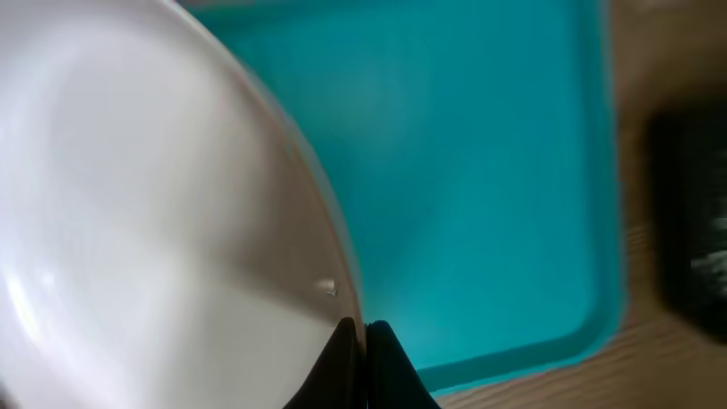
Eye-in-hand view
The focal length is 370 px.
how much farther is point (242, 47) compared to point (286, 358)
A. 132.9 centimetres
B. 61.3 centimetres
C. 28.3 centimetres
D. 13.0 centimetres
Answer: D
For this image, determine the depth of point (466, 82).
A. 56.0 centimetres
B. 26.2 centimetres
C. 12.3 centimetres
D. 5.7 centimetres
Answer: B
How far is it from point (242, 47) over to point (594, 101)?
A. 5.5 centimetres
B. 25.1 centimetres
C. 11.8 centimetres
Answer: B
What's the depth of point (544, 311) in this frame?
A. 109.9 centimetres
B. 29.7 centimetres
C. 57.1 centimetres
D. 15.4 centimetres
Answer: B
Compute the norm of the vector from point (466, 82) to point (558, 185).
A. 6.0 centimetres
B. 18.9 centimetres
C. 33.4 centimetres
D. 10.6 centimetres
Answer: D
distance camera point (370, 77)
A. 25.6 centimetres
B. 11.7 centimetres
Answer: A
